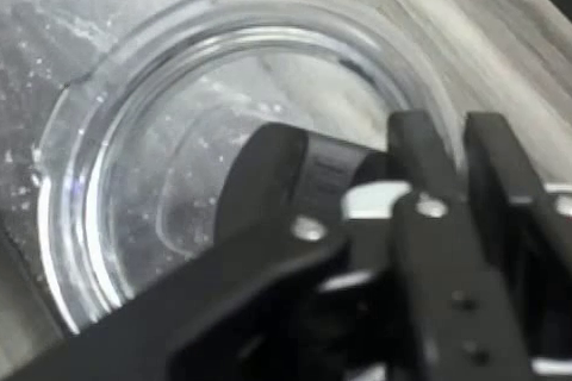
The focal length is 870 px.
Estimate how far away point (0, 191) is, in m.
0.218
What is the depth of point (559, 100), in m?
1.200
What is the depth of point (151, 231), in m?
0.195
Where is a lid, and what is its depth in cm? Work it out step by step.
Pixel: (259, 54)
Endpoints: (39, 214), (390, 26)
Size in the image = √((390 − 39)² + (214 − 26)²) = 398 px
Physical size ≈ 8.7 cm
Depth = focal length × physical size / size in the image = 870 × 8.7 / 398 = 19.0 cm
